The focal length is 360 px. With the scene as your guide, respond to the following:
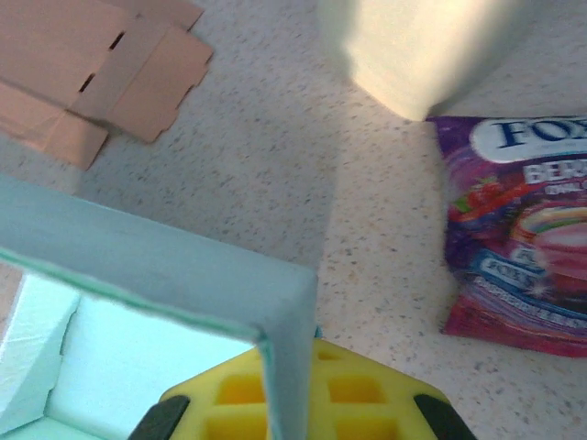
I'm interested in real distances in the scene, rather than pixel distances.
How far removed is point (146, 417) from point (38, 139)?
304 mm

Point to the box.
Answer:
[147,266]

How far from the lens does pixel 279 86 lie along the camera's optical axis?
0.918 ft

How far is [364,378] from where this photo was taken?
71mm

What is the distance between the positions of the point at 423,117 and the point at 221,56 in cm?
17.0

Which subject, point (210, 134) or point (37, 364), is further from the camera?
point (210, 134)

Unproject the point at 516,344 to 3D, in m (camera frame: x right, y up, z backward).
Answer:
(0.120, -0.065, -0.192)

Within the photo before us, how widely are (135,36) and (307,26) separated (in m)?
0.144

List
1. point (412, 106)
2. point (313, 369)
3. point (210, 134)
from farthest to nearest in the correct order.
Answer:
1. point (210, 134)
2. point (412, 106)
3. point (313, 369)

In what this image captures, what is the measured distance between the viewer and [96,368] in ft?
0.642

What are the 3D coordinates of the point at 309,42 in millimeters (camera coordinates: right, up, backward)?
(12, 148, -291)

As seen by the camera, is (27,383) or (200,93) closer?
(27,383)

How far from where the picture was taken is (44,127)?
0.933 feet

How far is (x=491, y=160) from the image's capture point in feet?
0.681

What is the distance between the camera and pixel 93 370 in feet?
0.642

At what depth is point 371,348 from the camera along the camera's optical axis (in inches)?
8.32

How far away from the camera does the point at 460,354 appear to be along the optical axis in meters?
0.206

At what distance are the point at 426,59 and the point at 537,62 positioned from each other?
0.127m
